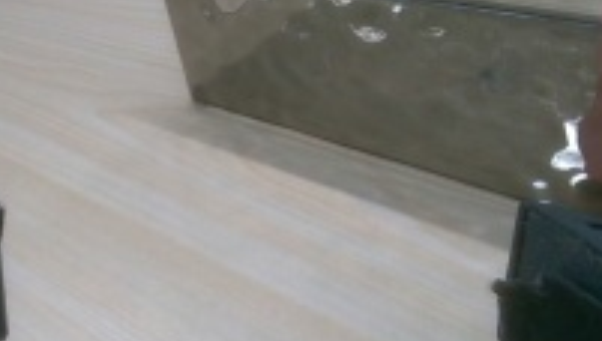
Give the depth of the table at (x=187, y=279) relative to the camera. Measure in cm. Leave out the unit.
24.5
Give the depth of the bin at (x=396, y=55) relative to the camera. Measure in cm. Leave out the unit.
24.4
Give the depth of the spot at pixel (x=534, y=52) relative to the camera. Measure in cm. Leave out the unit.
21.4
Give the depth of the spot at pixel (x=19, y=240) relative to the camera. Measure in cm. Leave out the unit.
27.3
